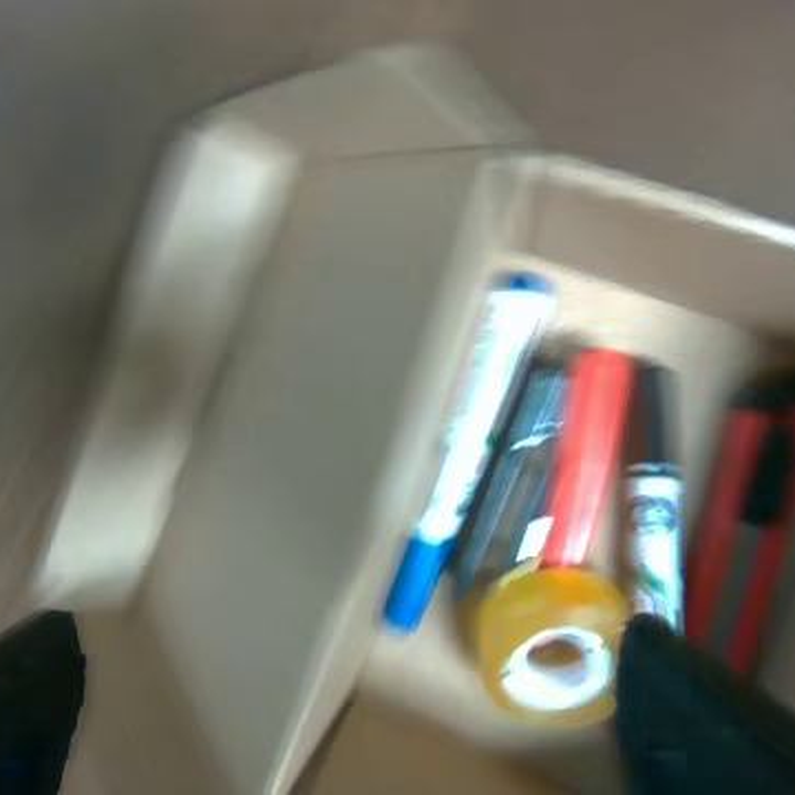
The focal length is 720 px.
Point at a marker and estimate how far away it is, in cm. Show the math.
Location: (517, 316)
Opposite edges: (386, 620), (533, 274)
Apparent span = √((533 − 386)² + (620 − 274)²) = 376 px
Actual span ≈ 14.0 cm
Depth = focal length × actual span / apparent span = 720 × 14.0 / 376 = 26.8 cm
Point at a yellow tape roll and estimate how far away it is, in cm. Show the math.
Location: (550, 615)
Opposite edges: (536, 718), (561, 567)
Apparent span = √((561 − 536)² + (718 − 567)²) = 153 px
Actual span ≈ 5.2 cm
Depth = focal length × actual span / apparent span = 720 × 5.2 / 153 = 24.5 cm
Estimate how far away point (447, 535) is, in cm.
26.4
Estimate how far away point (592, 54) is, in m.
0.272
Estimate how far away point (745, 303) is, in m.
0.227
